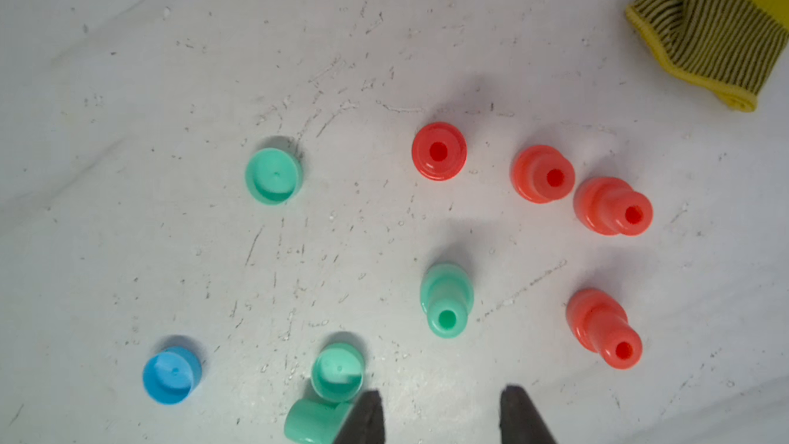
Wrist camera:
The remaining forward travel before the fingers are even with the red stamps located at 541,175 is 9 cm.
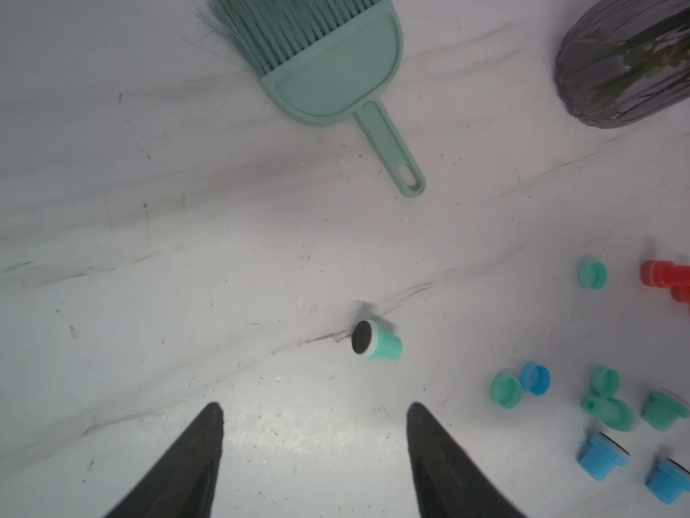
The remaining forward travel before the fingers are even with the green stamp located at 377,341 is 10 cm.
